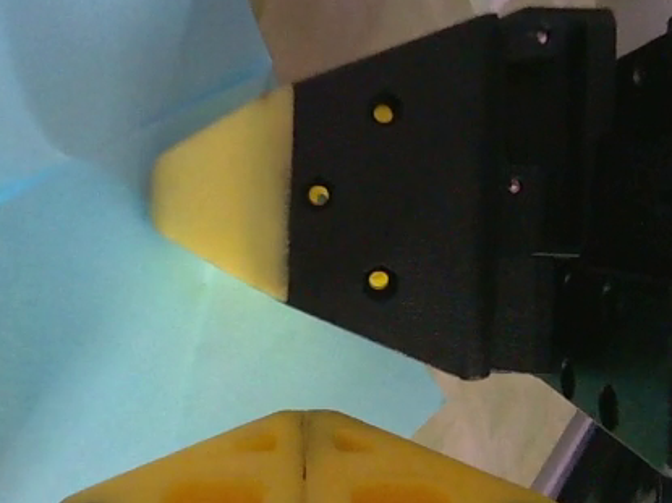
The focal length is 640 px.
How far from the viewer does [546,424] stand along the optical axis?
27.4cm

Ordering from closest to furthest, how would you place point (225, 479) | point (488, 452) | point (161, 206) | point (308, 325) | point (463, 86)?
1. point (225, 479)
2. point (463, 86)
3. point (161, 206)
4. point (308, 325)
5. point (488, 452)

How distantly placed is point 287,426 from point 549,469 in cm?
22.9

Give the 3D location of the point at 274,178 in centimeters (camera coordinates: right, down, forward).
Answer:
(-1.0, -1.2, 10.4)

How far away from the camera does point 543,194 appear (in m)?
0.108

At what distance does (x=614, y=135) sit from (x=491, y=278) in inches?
1.18

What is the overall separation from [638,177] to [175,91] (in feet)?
0.291

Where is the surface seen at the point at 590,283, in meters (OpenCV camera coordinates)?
(0.040, 0.005, 0.104)

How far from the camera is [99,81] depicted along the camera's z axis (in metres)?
0.118

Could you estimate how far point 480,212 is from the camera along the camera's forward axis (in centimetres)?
10.2

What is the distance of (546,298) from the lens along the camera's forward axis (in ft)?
0.355

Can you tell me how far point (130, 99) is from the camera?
0.123m

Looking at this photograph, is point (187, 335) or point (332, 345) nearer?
point (187, 335)

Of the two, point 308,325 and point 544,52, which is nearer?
point 544,52

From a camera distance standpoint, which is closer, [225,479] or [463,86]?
[225,479]

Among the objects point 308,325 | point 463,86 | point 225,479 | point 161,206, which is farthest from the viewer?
point 308,325

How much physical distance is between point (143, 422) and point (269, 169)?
6.5 cm

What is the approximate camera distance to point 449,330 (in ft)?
0.340

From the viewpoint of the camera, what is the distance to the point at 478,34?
0.328ft

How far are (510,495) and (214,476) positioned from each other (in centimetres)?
3.2

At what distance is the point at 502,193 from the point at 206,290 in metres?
0.069

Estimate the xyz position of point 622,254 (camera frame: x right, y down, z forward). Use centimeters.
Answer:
(4.3, 0.0, 9.9)

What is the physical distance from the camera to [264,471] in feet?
0.240
